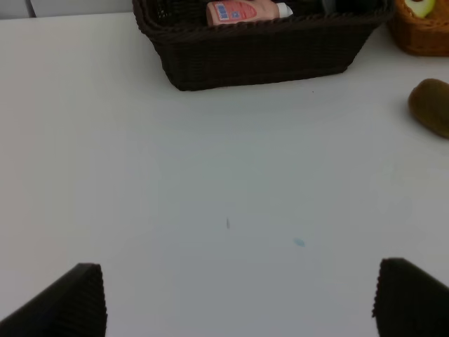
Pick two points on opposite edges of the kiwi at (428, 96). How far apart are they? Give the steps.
Real size ≈ 6.0 cm
Edges: (428, 78), (428, 129)
Size in pixels = 129 − 78 = 51 px
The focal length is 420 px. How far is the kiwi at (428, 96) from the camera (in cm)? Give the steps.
Depth = focal length × real size / size in pixels = 420 × 6.0 / 51 = 49.4 cm
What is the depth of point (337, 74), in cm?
57.7
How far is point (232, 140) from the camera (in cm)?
49.8
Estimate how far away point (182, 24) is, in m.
0.626
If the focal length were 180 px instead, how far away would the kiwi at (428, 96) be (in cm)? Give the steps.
Depth = focal length × real size / size in pixels = 180 × 6.0 / 51 = 21.2 cm
